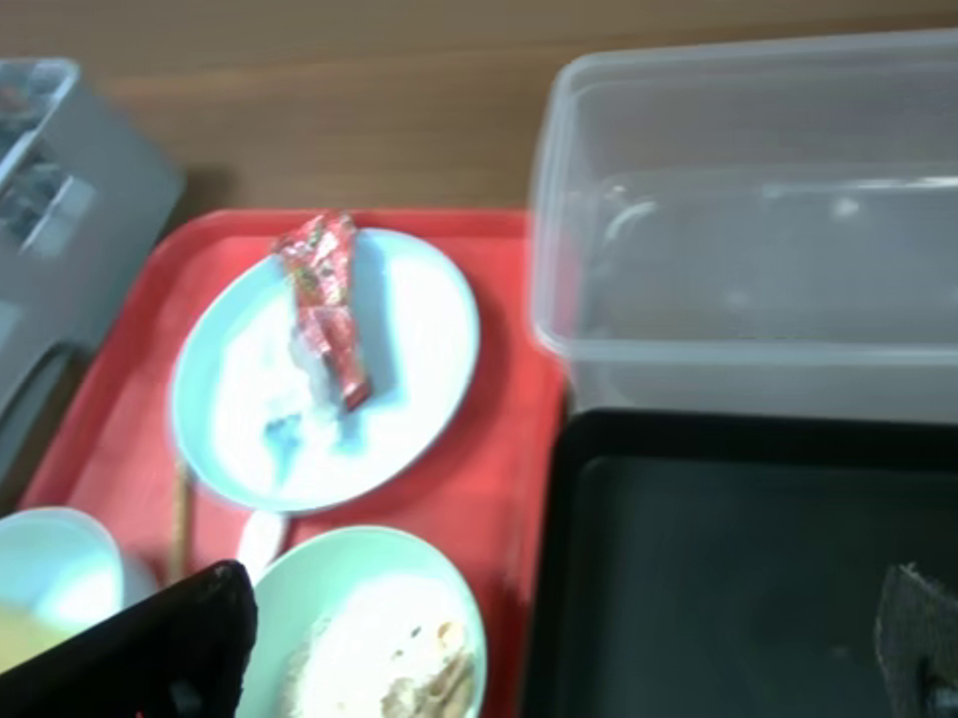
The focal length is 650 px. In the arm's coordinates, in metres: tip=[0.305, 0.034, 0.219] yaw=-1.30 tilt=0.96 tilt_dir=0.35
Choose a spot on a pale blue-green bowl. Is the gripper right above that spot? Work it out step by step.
Pale blue-green bowl: pixel (360, 555)
Going straight down, the gripper lands at: (623, 686)
Gap right in the image: about -0.119 m
Gap up in the image: about 0.053 m
Image right, in the arm's axes = (cos(yaw), sin(yaw)) = (cos(-1.30), sin(-1.30)) = (0.267, -0.964)
Image up, in the arm's axes = (-sin(yaw), cos(yaw)) = (0.964, 0.267)
Move = gap right * image right + gap up * image up = -0.119 * (0.267, -0.964) + 0.053 * (0.964, 0.267) = (0.019, 0.129) m
Goal = tip + move = (0.305, 0.034) + (0.019, 0.129) = (0.324, 0.163) m
Length of the move = sqrt(0.019^2 + 0.129^2) = 0.130 m
Lined up (within 0.02 m)? 0.130 >= 0.02, so no
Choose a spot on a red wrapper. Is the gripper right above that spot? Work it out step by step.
Red wrapper: pixel (316, 248)
Going straight down, the gripper lands at: (623, 686)
Gap right in the image: about -0.182 m
Gap up in the image: about 0.244 m
Image right, in the arm's axes = (cos(yaw), sin(yaw)) = (cos(-1.30), sin(-1.30)) = (0.267, -0.964)
Image up, in the arm's axes = (-sin(yaw), cos(yaw)) = (0.964, 0.267)
Move = gap right * image right + gap up * image up = -0.182 * (0.267, -0.964) + 0.244 * (0.964, 0.267) = (0.187, 0.241) m
Goal = tip + move = (0.305, 0.034) + (0.187, 0.241) = (0.492, 0.275) m
Length of the move = sqrt(0.187^2 + 0.241^2) = 0.305 m
Lined up (within 0.02 m)? 0.305 >= 0.02, so no
